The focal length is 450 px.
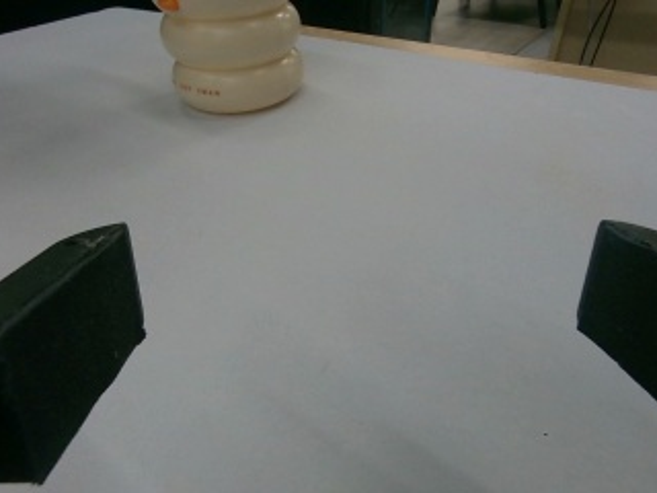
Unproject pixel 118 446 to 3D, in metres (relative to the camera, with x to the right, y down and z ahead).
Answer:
(-0.067, 0.064, 0.142)

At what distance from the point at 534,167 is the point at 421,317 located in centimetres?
13.7

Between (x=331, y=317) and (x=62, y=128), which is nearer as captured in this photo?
(x=331, y=317)

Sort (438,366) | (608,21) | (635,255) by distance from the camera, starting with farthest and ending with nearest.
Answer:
1. (608,21)
2. (438,366)
3. (635,255)

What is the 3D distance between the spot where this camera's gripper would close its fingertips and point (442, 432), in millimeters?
65

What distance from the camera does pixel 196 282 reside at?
0.652ft

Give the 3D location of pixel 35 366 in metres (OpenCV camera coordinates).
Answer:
(-0.040, 0.016, 0.061)

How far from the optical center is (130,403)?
0.505 feet

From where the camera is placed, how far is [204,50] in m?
0.30

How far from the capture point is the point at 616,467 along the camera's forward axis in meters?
0.13

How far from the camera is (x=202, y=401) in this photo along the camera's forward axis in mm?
154

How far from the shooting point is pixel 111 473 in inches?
5.35

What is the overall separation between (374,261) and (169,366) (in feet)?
0.32

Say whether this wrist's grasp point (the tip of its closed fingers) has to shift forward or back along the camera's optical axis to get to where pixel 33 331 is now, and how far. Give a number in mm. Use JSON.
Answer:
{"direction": "back", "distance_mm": 52}

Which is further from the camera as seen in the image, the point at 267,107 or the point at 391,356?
the point at 267,107

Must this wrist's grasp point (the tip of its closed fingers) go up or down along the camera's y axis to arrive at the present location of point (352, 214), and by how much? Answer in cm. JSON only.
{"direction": "up", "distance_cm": 2.3}

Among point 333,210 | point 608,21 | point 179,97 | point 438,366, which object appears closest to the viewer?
point 438,366

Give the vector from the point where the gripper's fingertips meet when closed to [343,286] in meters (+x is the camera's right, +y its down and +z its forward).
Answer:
(-0.002, 0.011, 0.080)

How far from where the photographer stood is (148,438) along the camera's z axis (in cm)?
14.4

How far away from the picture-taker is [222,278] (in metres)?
0.20

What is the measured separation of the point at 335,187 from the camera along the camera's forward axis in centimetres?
25.3

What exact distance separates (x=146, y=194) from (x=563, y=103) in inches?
11.54

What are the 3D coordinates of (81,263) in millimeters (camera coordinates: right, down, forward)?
(-40, 3, 71)

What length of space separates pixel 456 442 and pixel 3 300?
12.6 centimetres

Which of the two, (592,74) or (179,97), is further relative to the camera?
(592,74)

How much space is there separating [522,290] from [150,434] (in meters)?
0.15

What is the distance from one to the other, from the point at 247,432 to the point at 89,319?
0.09 m
